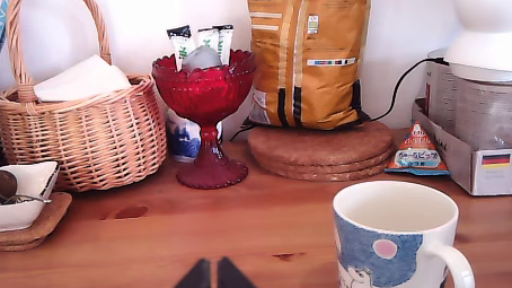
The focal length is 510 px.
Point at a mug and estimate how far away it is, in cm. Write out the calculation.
Location: (380, 281)
Opposite edges: (338, 259), (456, 248)
Apparent span = sqrt((456 - 338)^2 + (259 - 248)^2) = 119 px
Physical span: about 7.9 cm
Depth = focal length * physical span / apparent span = 510 * 7.9 / 119 = 33.9 cm
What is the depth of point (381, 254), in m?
0.339
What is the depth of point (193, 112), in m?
0.593
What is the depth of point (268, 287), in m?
0.424
